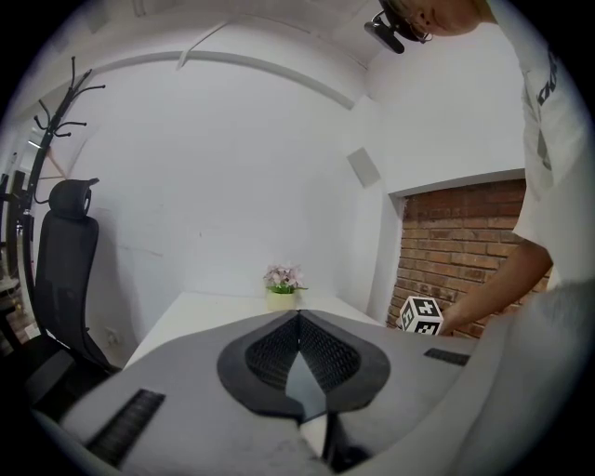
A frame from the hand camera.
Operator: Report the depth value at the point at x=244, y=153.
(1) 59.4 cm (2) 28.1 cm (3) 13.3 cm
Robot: (1) 59.4 cm
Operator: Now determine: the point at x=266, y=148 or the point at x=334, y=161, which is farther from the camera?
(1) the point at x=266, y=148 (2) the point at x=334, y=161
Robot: (2) the point at x=334, y=161
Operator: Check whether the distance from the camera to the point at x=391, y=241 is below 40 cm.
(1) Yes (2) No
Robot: (2) No
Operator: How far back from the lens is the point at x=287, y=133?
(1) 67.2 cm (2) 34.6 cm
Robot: (1) 67.2 cm
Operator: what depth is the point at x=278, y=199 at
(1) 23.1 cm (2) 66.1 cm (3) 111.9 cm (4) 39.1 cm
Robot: (2) 66.1 cm
